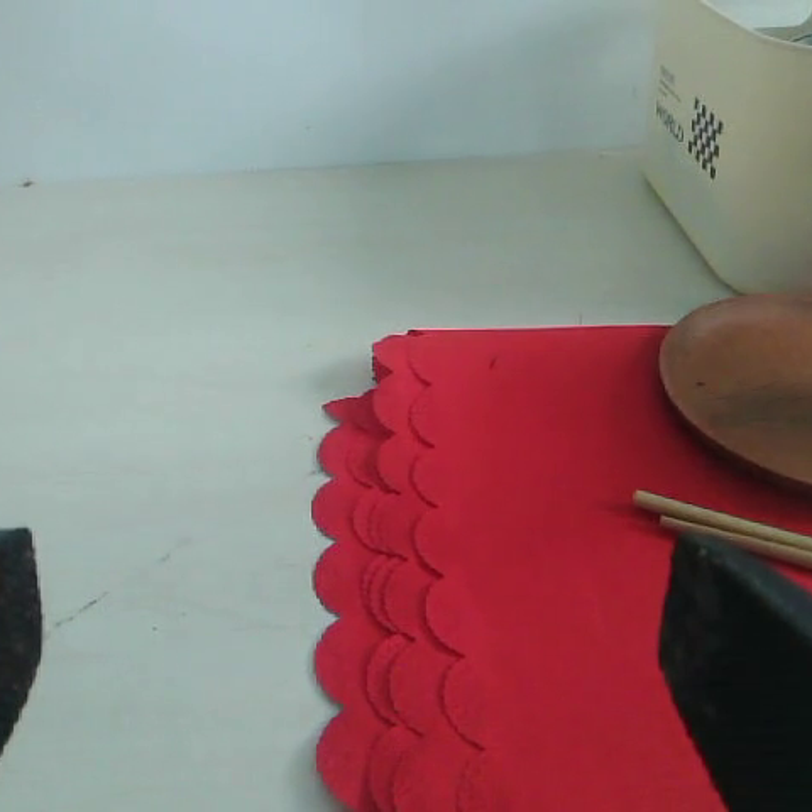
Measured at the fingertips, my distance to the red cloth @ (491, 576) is 189 mm.
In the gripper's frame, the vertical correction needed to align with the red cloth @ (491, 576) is 102 mm down.
